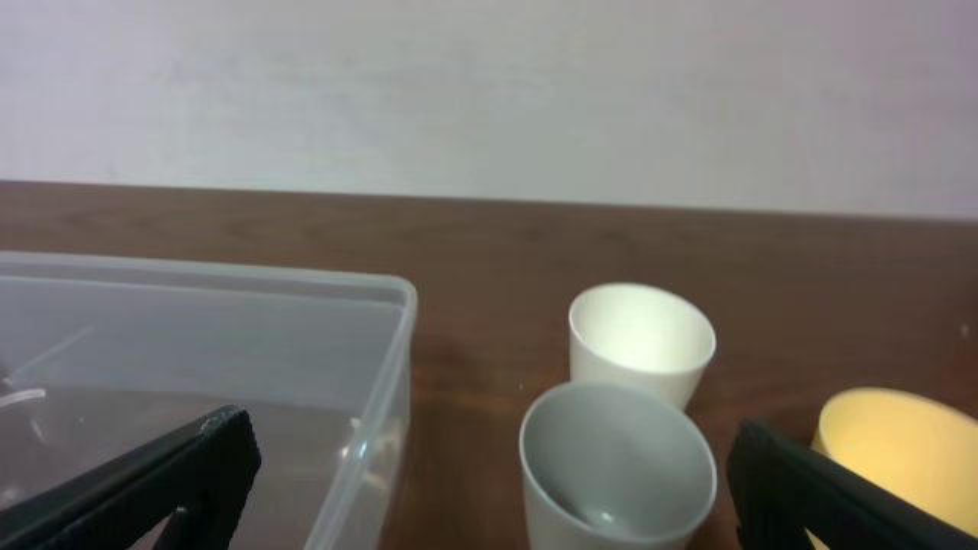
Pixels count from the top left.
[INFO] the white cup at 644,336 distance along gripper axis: 7.4 inches
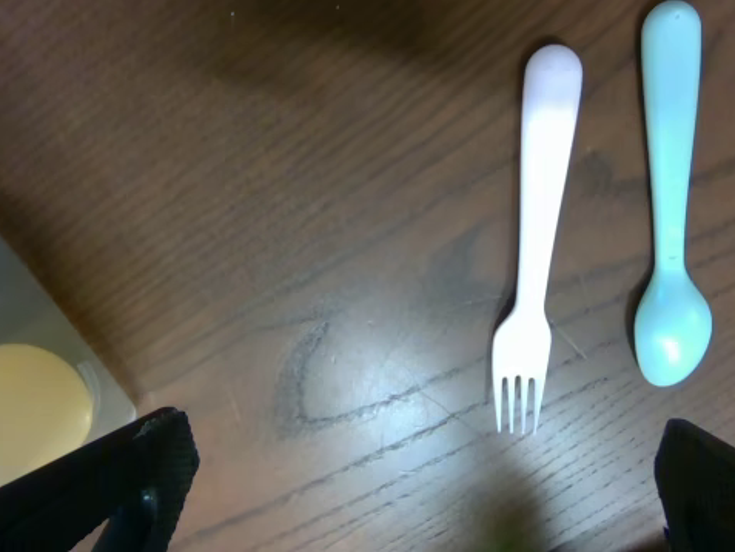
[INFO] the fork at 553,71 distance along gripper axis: 5.1 inches
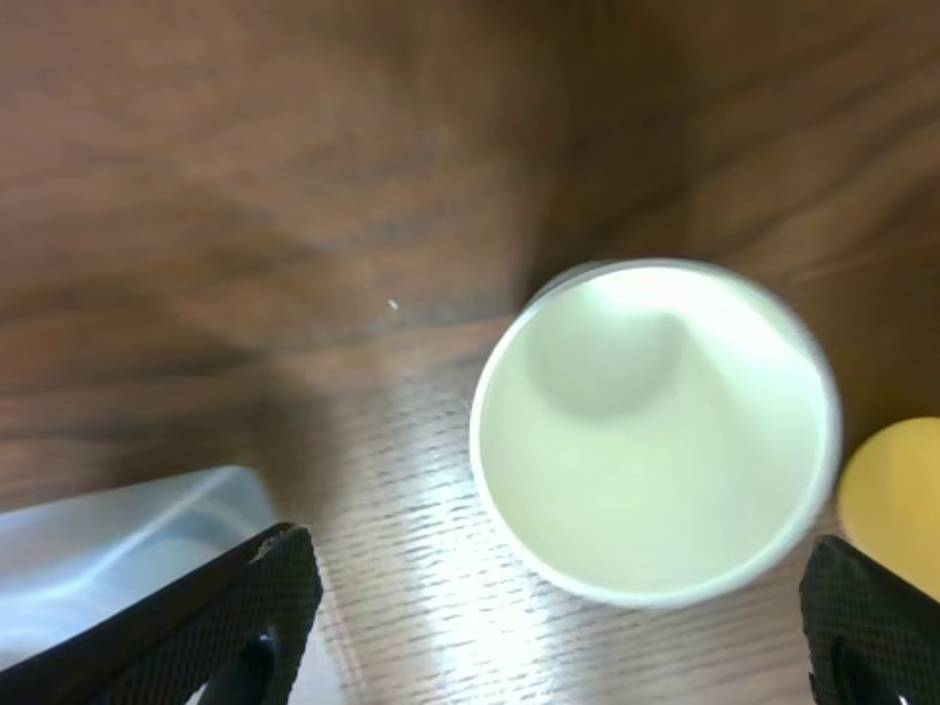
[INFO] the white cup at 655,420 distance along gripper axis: 4.5 inches
